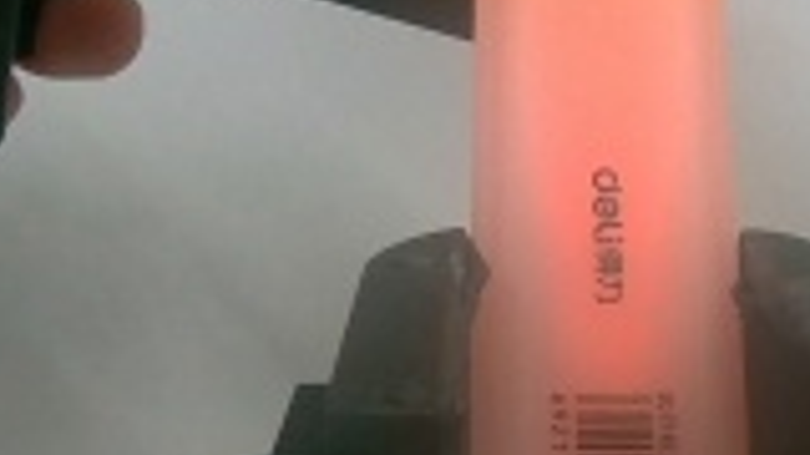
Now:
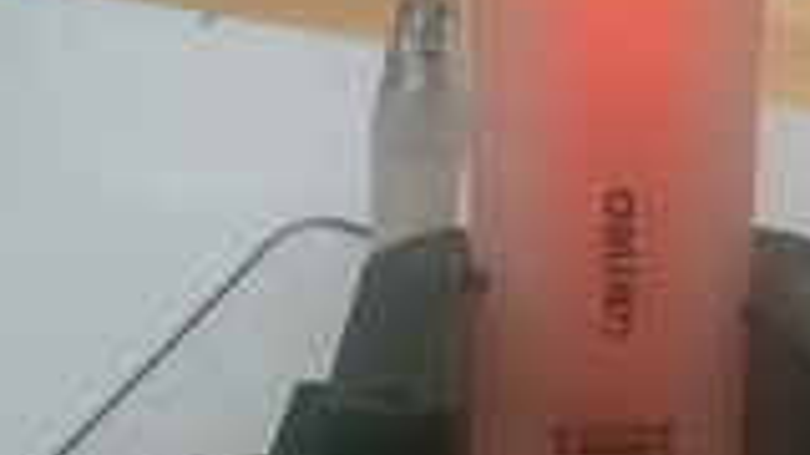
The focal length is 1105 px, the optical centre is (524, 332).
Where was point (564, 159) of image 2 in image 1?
moved
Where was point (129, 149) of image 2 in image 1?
out of view
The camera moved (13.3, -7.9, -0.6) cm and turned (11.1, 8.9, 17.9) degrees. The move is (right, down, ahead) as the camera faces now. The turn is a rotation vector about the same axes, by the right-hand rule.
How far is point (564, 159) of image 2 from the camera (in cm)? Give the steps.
Same point in image 1: it moved, so can't triangulate
Estimated depth: about 9.2 cm
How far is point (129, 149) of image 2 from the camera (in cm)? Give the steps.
Same point in image 1: out of view, so can't triangulate
Estimated depth: about 35.9 cm
